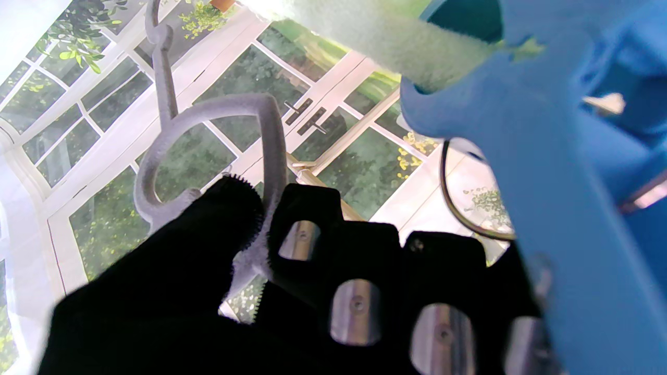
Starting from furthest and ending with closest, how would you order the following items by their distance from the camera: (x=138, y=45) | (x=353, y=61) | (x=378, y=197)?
1. (x=138, y=45)
2. (x=353, y=61)
3. (x=378, y=197)

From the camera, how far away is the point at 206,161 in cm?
59.3

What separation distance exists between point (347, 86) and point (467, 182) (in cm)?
30.1

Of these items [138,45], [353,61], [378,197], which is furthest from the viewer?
[138,45]

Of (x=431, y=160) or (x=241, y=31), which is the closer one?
(x=431, y=160)

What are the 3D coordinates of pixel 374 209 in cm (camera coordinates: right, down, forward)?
(5.6, 3.4, 47.1)

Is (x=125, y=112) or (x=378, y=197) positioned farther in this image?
(x=125, y=112)

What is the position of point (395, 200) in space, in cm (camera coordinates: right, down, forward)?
(9.1, 2.0, 47.2)

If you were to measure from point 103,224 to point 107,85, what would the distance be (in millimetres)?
406

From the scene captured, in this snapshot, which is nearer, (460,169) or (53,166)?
(460,169)

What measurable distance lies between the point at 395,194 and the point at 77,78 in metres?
0.931

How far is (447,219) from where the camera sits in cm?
45.3

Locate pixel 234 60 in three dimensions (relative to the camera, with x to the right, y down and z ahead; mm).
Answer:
(-253, -305, 672)

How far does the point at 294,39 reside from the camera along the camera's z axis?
0.662m

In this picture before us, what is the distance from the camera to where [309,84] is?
605 millimetres

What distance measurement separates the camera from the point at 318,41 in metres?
0.649

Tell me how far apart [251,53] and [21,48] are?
0.682 meters

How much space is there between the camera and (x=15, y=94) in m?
0.792

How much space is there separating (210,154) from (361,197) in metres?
0.342

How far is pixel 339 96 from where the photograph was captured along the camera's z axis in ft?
1.901

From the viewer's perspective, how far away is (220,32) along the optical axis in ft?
2.354

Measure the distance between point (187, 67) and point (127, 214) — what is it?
14.68 inches

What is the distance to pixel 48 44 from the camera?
78.0 centimetres
